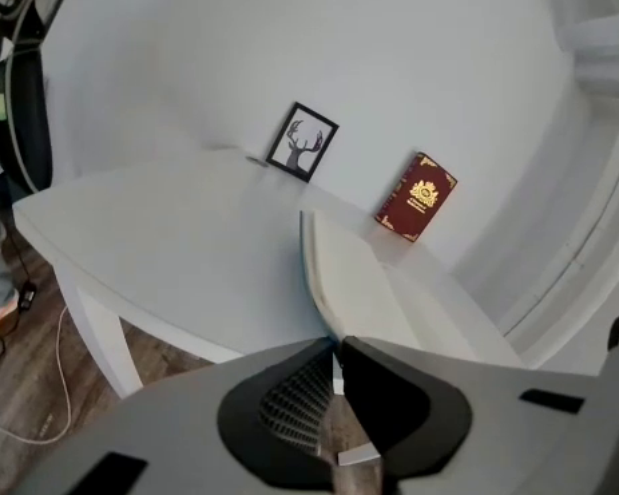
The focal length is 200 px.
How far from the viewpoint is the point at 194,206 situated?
22.5 centimetres

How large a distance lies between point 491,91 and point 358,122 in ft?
1.731

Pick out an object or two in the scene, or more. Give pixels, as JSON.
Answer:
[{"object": "notebook", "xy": [361, 284]}]

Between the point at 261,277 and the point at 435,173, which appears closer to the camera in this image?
the point at 261,277

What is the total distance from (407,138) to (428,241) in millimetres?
405

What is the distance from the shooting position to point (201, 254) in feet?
0.570

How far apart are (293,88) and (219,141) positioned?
28.0cm

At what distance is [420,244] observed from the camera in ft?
2.350

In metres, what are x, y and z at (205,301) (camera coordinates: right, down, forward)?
(-0.076, 0.040, 0.140)

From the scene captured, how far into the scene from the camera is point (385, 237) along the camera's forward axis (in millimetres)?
533

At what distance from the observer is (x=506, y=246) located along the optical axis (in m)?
0.719

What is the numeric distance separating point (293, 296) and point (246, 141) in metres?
0.570

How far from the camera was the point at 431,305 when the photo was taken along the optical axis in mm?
305

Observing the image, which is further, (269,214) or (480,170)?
(480,170)

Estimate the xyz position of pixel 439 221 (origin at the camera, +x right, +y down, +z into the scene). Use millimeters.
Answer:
(496, -96, 679)

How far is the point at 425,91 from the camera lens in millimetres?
471

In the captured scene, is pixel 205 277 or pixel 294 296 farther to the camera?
pixel 294 296

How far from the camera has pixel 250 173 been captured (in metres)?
0.428
